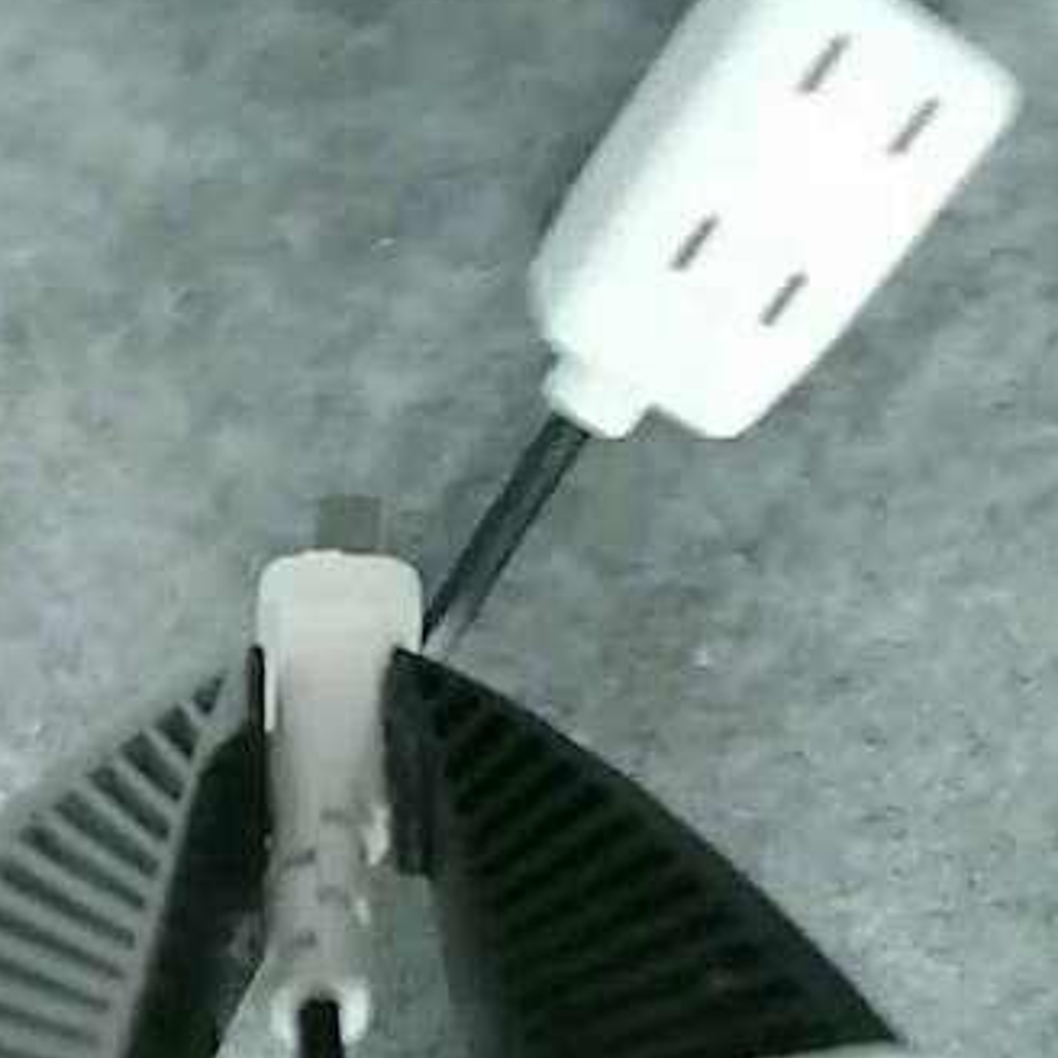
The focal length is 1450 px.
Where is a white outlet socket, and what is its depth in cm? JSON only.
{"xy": [775, 182], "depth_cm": 15.3}
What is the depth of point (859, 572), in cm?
20.1
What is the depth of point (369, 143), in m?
0.171
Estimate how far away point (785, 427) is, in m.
0.190
